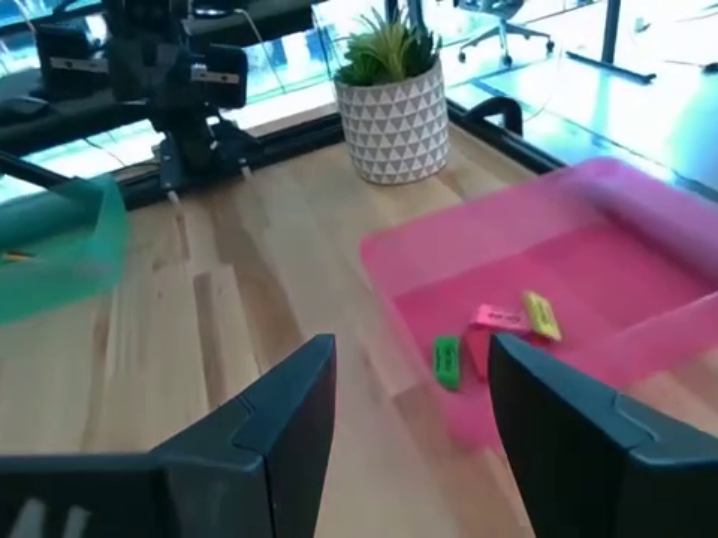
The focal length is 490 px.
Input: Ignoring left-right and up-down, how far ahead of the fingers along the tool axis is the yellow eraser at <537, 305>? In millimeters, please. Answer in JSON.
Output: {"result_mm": 259}
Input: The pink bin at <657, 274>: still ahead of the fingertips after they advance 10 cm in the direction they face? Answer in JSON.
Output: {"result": true}
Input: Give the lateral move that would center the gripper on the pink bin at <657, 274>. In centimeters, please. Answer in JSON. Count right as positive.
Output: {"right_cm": 23.1}
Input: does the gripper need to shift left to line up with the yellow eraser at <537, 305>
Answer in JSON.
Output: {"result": false}
